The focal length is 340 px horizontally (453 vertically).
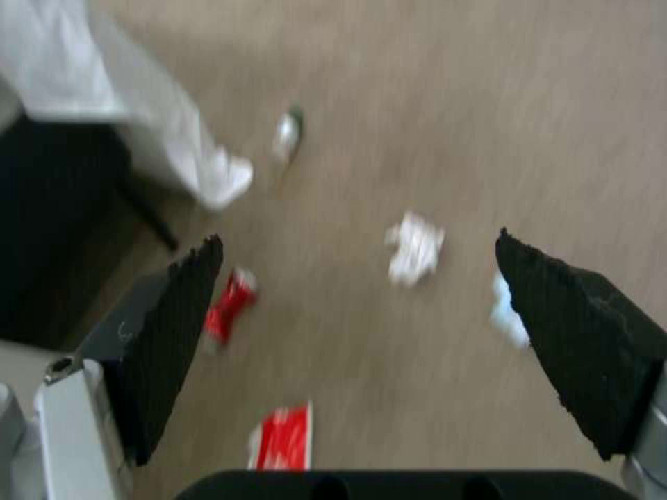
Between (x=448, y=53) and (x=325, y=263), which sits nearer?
(x=325, y=263)

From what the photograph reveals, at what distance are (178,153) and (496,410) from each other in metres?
0.656

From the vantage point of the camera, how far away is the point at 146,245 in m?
0.785

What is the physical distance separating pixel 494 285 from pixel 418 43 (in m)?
0.562

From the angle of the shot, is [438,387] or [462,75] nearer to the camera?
[438,387]

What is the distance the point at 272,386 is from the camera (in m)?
0.569

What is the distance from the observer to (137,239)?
798 mm

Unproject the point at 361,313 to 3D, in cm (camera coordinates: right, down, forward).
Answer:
(4.7, 8.3, 59.0)

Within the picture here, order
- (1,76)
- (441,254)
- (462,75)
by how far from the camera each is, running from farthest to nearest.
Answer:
(462,75)
(441,254)
(1,76)

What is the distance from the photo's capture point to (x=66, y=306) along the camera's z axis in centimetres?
75.8

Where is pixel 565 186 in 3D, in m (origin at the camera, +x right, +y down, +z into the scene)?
(0.414, -0.086, 0.604)

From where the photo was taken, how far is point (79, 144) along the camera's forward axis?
1.770 ft

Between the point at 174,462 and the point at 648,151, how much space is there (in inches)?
35.77

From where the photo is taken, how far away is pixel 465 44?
841 mm

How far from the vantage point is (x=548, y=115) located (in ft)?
2.239

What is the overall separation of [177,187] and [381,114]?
0.519 meters

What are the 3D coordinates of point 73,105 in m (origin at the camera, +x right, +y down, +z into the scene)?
(-0.379, -0.158, 0.487)

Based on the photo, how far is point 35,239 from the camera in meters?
0.543

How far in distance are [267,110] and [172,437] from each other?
24.78 inches

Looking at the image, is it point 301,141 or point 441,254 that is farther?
point 301,141

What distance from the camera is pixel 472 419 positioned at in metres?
0.478

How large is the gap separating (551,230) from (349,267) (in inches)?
13.78

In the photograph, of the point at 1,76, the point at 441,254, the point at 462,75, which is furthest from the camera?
the point at 462,75
